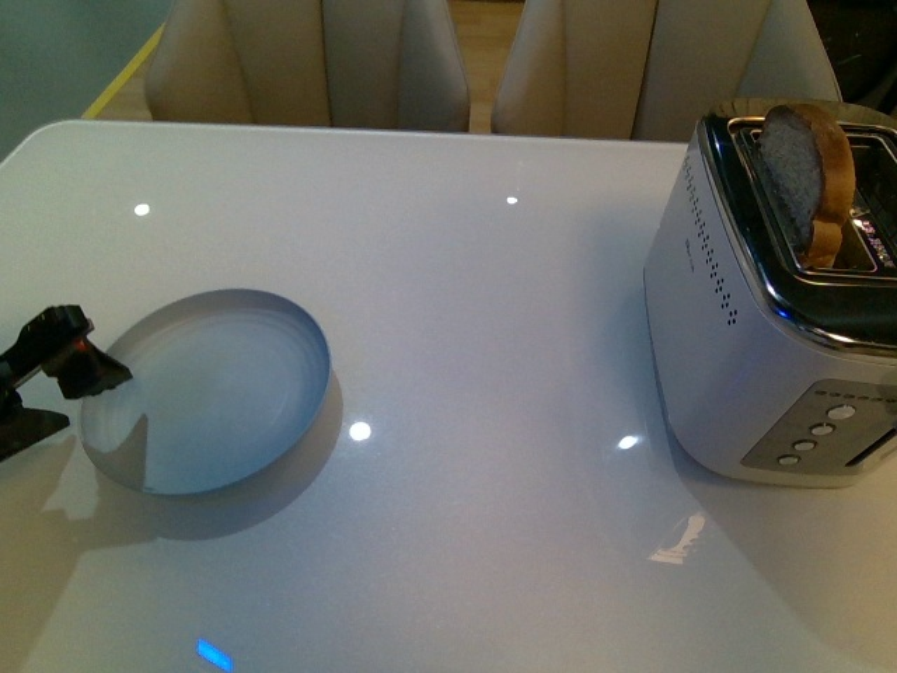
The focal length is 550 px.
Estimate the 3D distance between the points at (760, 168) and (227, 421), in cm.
44.6
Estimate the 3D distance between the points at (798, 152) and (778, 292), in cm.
9.7
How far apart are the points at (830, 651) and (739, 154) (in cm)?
34.2
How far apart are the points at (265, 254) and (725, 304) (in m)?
0.476
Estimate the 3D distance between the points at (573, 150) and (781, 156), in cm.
48.2
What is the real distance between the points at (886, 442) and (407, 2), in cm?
81.4
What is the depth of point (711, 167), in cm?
38.6
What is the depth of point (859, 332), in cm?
29.0
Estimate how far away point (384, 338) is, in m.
0.524
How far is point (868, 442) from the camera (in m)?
0.348
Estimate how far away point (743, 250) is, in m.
0.331
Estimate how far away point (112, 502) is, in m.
0.428
